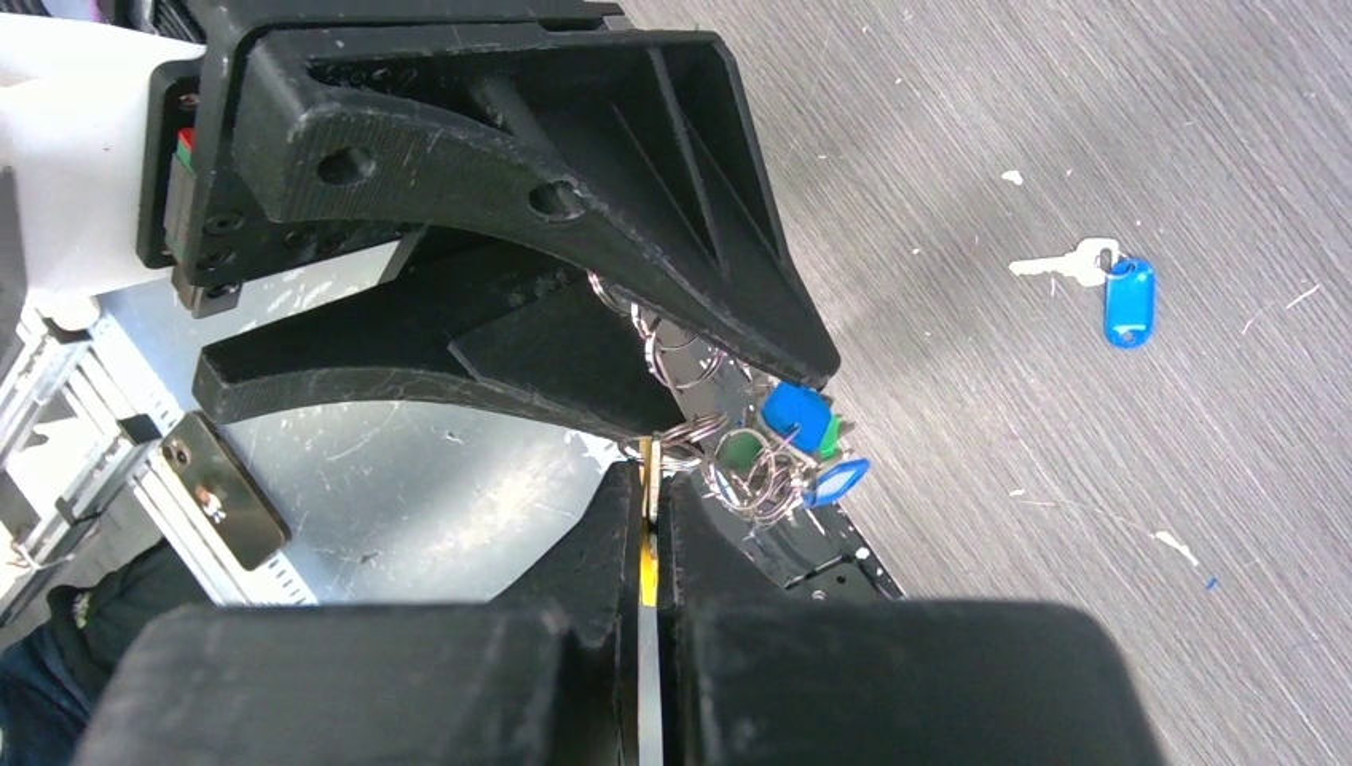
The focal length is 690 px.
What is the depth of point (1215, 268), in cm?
35.9
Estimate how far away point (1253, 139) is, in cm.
34.0
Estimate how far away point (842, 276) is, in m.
0.421
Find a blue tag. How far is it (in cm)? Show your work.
Pixel: (1129, 307)
Edges: (1130, 259), (1130, 347)
Size in pixels = 347 - 259 = 88 px
Physical size ≈ 4.8 cm
Distance = focal length × physical size / size in pixels = 690 × 4.8 / 88 = 37.6 cm
